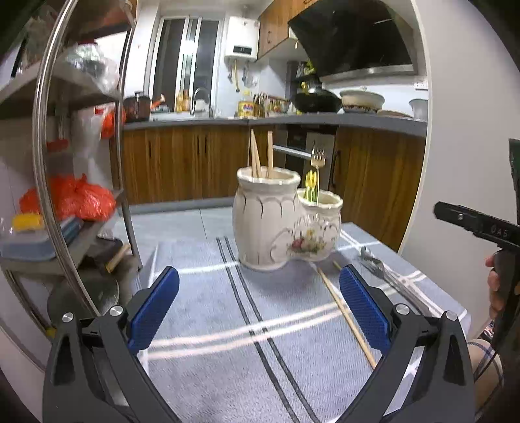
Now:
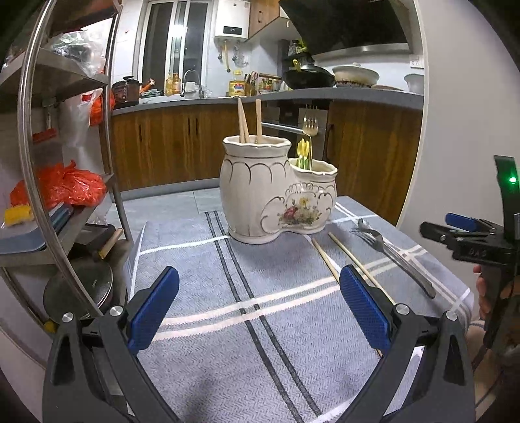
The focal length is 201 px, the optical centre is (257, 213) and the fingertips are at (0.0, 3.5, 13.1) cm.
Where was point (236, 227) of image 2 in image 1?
[246, 255]
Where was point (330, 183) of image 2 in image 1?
[335, 215]
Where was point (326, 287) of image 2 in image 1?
[328, 312]
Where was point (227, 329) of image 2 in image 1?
[238, 349]
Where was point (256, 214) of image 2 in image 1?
[266, 245]
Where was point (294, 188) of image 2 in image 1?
[302, 221]
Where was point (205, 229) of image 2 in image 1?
[217, 255]
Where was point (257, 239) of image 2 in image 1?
[266, 267]
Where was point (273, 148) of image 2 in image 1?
[284, 185]
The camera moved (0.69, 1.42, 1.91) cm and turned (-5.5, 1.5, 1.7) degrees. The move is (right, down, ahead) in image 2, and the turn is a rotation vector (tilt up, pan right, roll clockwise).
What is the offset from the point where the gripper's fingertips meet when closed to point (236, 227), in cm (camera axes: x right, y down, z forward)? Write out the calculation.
Same point in image 1: (246, 255)
Lens distortion: small
Without the rotation = (246, 255) rotated by (5.5, -1.5, -1.7) degrees = (242, 236)
Disparity in y = 236 - 227 = 9 px, too small to triangulate
Depth by eye: about 26.2 cm
Right of the camera = (x - centre x) * depth / focal length = (236 - 257) * 26.2 / 201 = -2.7 cm
Down from the camera = (y - centre y) * depth / focal length = (227 - 213) * 26.2 / 201 = 1.8 cm
Offset = (right, down, depth) - fingertips = (-2.7, 1.8, 26.2) - (0.0, 3.5, 13.1) = (-2.7, -1.7, 13.1) cm
Between the fingers? no
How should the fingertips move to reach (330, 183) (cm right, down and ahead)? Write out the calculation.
Same point in image 1: (335, 215)
Lens distortion: too large to triangulate
Depth by eye: about 26.2 cm
Right of the camera: about 10.0 cm
Down from the camera: about -4.2 cm
Offset = (right, down, depth) - fingertips = (10.0, -4.2, 26.2) - (0.0, 3.5, 13.1) = (10.0, -7.7, 13.1) cm
Between the fingers? no
